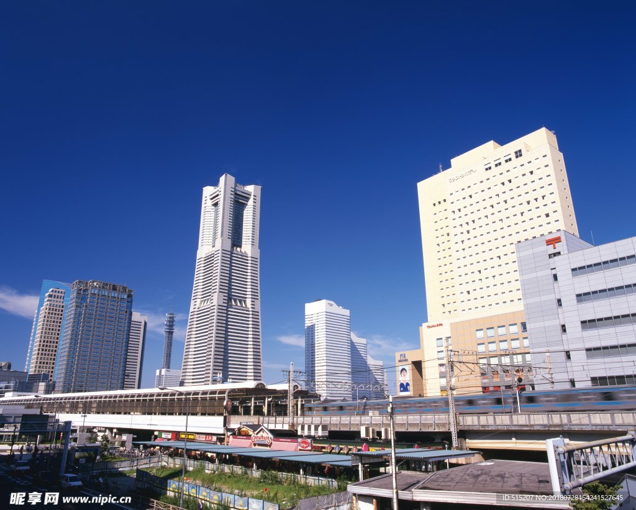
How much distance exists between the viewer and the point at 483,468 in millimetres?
33656

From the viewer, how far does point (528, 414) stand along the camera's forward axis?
149 ft

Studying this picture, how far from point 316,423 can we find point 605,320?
44798 mm

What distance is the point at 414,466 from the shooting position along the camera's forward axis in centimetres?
4125

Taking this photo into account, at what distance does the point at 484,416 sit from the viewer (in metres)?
48.2

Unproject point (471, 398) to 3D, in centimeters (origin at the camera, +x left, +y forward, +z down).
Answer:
(-2069, 6081, 1931)

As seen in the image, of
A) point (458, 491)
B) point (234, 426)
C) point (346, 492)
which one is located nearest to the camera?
point (458, 491)

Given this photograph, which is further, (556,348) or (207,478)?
(556,348)

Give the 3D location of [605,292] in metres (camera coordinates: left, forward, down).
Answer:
(-42.36, 66.62, 5.59)

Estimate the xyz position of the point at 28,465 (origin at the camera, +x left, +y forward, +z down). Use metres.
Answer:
(40.37, 63.09, 29.40)

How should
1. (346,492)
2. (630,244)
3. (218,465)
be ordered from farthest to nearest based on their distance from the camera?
(630,244) > (218,465) > (346,492)

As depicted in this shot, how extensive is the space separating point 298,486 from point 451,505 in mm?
19453

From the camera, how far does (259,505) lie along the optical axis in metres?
33.9

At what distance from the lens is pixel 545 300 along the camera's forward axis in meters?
79.1

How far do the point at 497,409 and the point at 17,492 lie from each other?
51987 mm

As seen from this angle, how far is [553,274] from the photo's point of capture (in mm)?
78812

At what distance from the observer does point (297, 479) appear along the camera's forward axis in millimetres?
45375

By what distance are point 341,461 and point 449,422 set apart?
14845 millimetres

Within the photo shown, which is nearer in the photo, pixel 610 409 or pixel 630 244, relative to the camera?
pixel 610 409

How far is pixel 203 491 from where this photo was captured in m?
39.1

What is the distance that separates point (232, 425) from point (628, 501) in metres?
65.2

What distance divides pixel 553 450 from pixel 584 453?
4755mm

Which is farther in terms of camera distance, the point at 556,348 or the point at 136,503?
the point at 556,348
